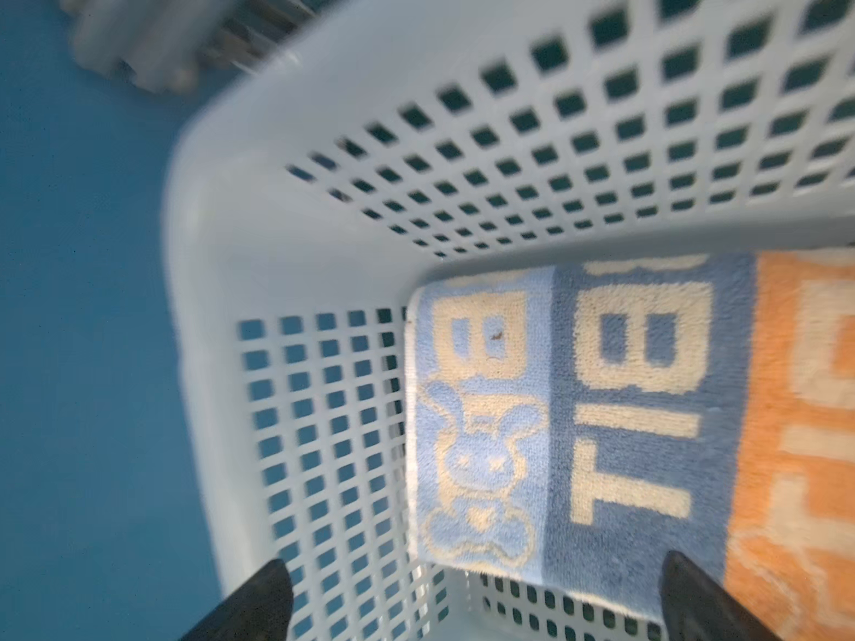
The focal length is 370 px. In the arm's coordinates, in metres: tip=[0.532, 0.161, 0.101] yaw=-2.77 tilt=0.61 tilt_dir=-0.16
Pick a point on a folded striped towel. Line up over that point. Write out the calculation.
Folded striped towel: at (692, 424)
Spot straight below the gripper: (554, 444)
Offset right in the picture ≈ 0.048 m
Offset up in the picture ≈ 0.017 m
Picture right, in the arm's axes = (cos(yaw), sin(yaw)) = (cos(-2.77), sin(-2.77)) = (-0.932, -0.363)
Picture up, in the arm's axes = (-sin(yaw), cos(yaw)) = (0.363, -0.932)
Move = offset right × picture right + offset up × picture up = 0.048 × (-0.932, -0.363) + 0.017 × (0.363, -0.932) = (-0.039, -0.033) m
New position = tip + move = (0.532, 0.161) + (-0.039, -0.033) = (0.493, 0.128) m
Distance to move = √((-0.039)² + (-0.033)²) = 0.051 m
Lined up to begin with (within 0.02 m)? 0.051 ≥ 0.02, so no
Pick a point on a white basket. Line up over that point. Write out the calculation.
White basket: at (208, 285)
Spot straight below the gripper: (554, 444)
Offset right in the picture ≈ -0.099 m
Offset up in the picture ≈ 0.062 m
Picture right, in the arm's axes = (cos(yaw), sin(yaw)) = (cos(-2.77), sin(-2.77)) = (-0.932, -0.363)
Picture up, in the arm's axes = (-sin(yaw), cos(yaw)) = (0.363, -0.932)
Move = offset right × picture right + offset up × picture up = -0.099 × (-0.932, -0.363) + 0.062 × (0.363, -0.932) = (0.115, -0.022) m
New position = tip + move = (0.532, 0.161) + (0.115, -0.022) = (0.647, 0.139) m
Distance to move = √(0.115² + (-0.022)²) = 0.117 m
Lined up to begin with (within 0.02 m)? 0.117 ≥ 0.02, so no
